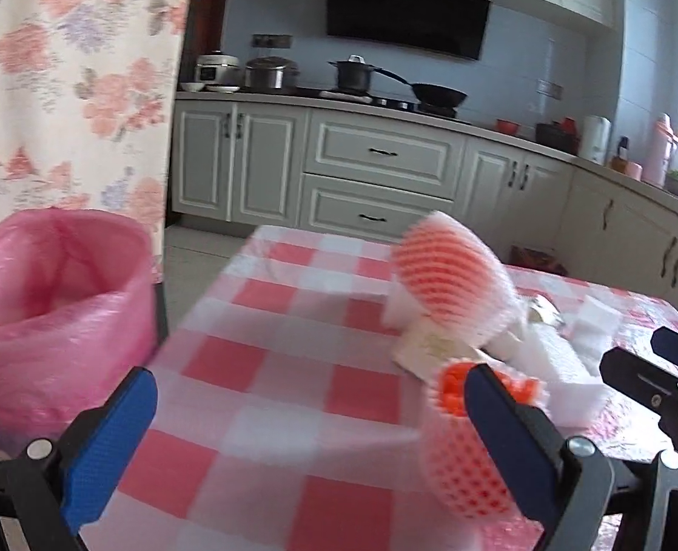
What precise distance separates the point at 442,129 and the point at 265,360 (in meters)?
1.576

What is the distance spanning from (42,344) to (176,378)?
0.118 meters

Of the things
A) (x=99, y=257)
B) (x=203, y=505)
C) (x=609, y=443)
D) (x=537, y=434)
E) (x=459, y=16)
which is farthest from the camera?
(x=459, y=16)

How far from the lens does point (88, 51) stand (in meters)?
0.391

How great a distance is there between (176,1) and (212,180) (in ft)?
4.586

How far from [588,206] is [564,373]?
1515 mm

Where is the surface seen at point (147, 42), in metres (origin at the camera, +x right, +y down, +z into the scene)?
(-0.338, -0.421, 0.512)

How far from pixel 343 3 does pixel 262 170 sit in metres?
1.063

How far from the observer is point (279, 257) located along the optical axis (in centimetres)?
47.6

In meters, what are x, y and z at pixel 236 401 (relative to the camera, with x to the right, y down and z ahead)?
(-0.073, 0.092, 0.256)

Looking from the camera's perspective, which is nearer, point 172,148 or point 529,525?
point 529,525

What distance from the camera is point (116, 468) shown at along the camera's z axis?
7.7 centimetres

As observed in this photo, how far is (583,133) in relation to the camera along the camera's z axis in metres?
1.485

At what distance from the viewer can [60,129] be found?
1.262ft

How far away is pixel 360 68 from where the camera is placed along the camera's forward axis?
172.6cm

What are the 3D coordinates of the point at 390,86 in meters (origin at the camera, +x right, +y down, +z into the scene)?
(0.311, -1.071, 1.933)

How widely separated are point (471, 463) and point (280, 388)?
159 millimetres

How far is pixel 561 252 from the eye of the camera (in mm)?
1587

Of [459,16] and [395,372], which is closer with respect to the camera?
[395,372]

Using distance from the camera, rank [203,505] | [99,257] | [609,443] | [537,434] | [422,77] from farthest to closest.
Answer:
[422,77] > [99,257] > [609,443] > [203,505] > [537,434]

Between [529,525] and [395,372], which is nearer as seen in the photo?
[529,525]

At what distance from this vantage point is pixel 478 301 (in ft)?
0.879

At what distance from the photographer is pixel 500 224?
170.8 cm
